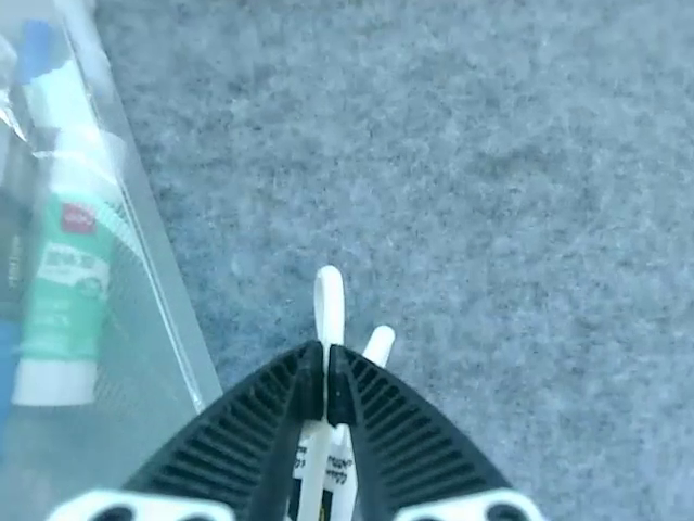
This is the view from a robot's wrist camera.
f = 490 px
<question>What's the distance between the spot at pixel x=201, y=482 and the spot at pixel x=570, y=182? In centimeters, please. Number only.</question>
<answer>14.7</answer>
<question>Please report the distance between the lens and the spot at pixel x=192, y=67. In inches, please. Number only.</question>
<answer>7.4</answer>
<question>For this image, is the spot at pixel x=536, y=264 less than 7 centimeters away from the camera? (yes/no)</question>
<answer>No</answer>
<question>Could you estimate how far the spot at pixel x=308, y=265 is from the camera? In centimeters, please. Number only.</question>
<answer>16.4</answer>
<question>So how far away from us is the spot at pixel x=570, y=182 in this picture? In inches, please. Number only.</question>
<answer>6.7</answer>
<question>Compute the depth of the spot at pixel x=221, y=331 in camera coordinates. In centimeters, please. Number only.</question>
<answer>15.7</answer>
